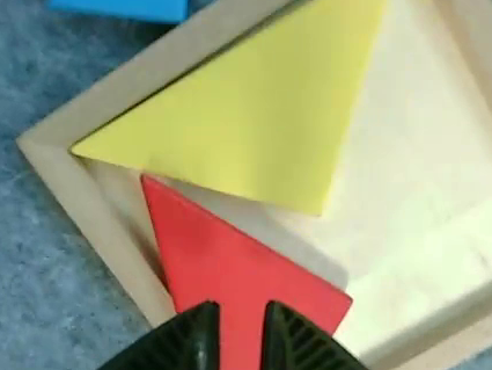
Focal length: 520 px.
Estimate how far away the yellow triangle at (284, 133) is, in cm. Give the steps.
Real span ≈ 4.6 cm
Edge pixels: (231, 47), (326, 199)
Span in pixels = √((326 − 231)² + (199 − 47)²) = 179 px
Depth = focal length × real span ÷ span in pixels = 520 × 4.6 ÷ 179 = 13.4 cm
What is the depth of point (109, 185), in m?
0.143
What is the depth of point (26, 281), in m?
0.152
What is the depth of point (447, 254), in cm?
15.3
